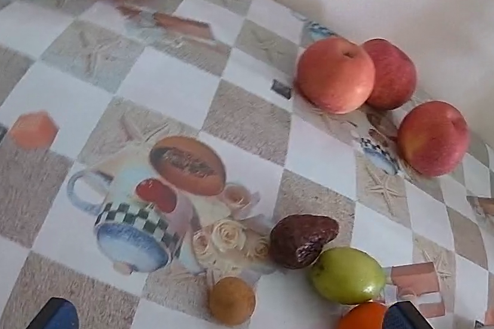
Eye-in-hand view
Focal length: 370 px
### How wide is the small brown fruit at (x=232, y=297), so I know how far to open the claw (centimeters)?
approximately 2.6 centimeters

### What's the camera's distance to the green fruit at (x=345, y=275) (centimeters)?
approximately 21.5 centimeters

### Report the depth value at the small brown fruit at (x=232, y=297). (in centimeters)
approximately 19.4 centimeters

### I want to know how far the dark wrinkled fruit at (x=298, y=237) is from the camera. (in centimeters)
approximately 21.7 centimeters

